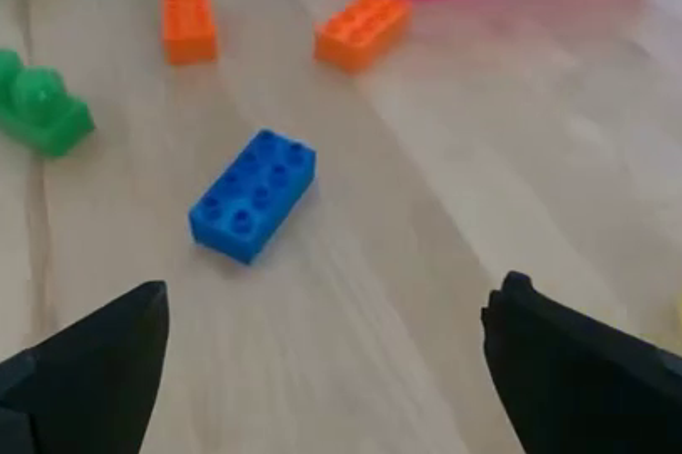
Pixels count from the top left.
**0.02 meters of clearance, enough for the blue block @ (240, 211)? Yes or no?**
No.

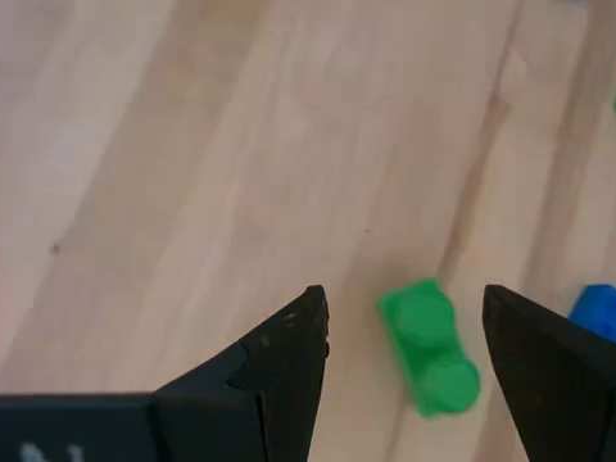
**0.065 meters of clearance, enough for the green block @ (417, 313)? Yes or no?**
Yes.

